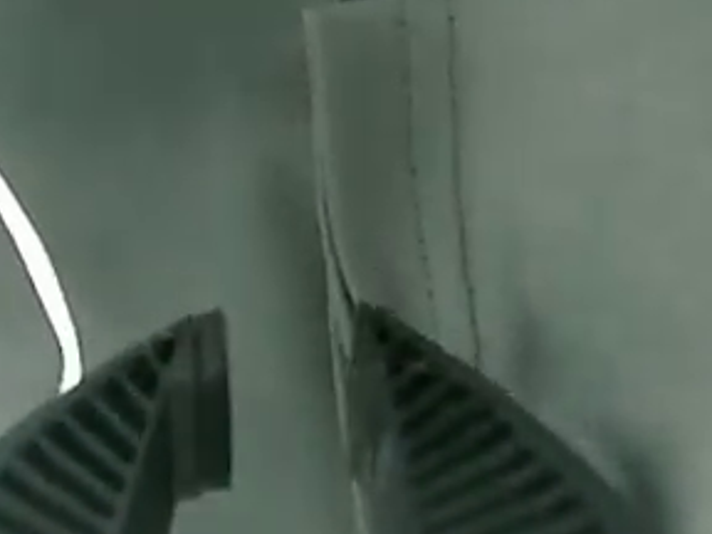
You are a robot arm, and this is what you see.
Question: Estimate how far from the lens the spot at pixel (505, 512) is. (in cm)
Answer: 9.8

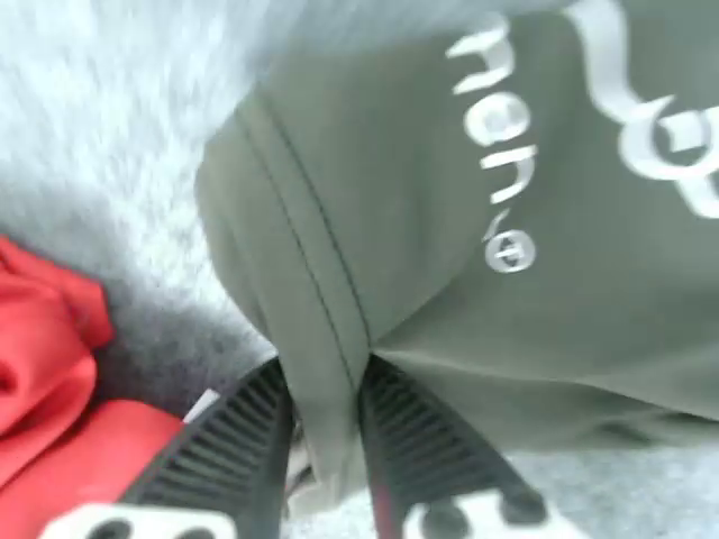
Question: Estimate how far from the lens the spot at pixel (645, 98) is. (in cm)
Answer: 13.2

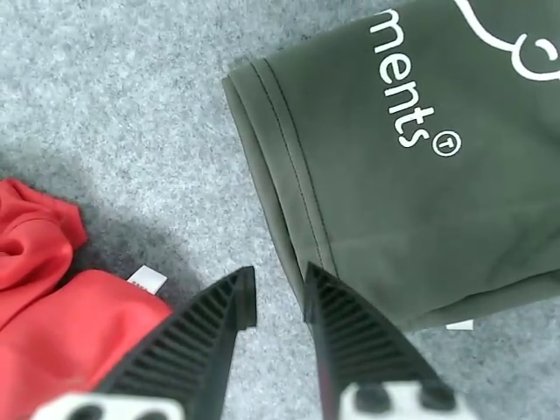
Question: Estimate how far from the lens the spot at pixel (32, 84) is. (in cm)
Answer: 19.6

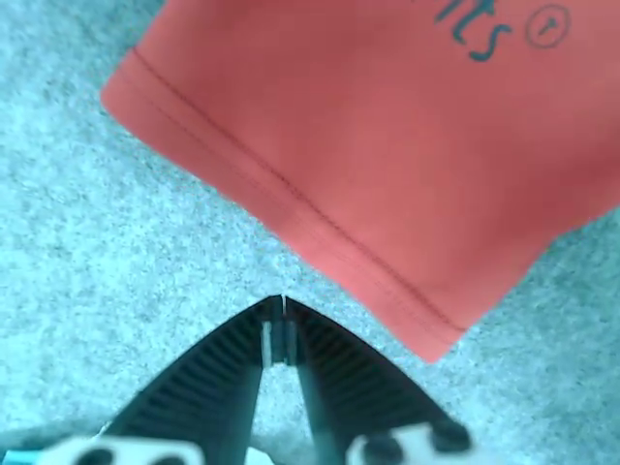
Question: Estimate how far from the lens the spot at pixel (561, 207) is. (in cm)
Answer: 15.2

